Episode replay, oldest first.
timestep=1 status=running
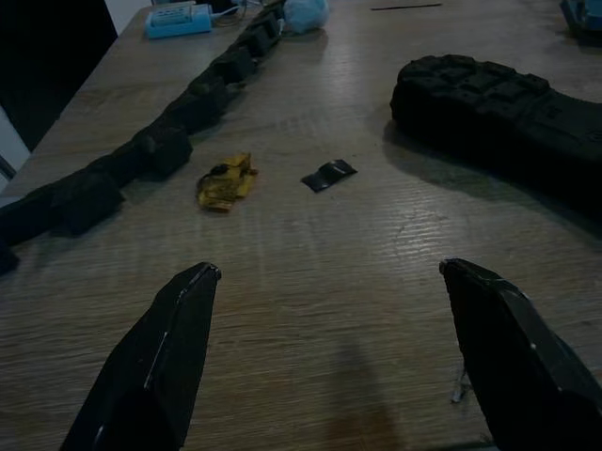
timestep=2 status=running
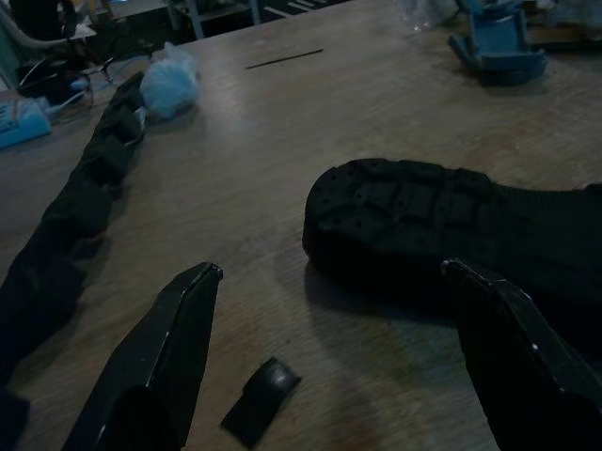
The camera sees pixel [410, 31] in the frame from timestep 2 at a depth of 48.9 cm.
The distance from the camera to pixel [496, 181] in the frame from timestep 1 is 23.5 cm.
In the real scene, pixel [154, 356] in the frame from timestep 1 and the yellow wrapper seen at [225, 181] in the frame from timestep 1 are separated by 18.7 cm, point to point.
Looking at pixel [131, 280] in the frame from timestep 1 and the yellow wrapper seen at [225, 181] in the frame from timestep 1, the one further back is the yellow wrapper seen at [225, 181] in the frame from timestep 1.
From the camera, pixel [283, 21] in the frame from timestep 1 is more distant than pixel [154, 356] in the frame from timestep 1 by 38.8 cm.
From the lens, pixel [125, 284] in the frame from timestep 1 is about 19.8 cm away.
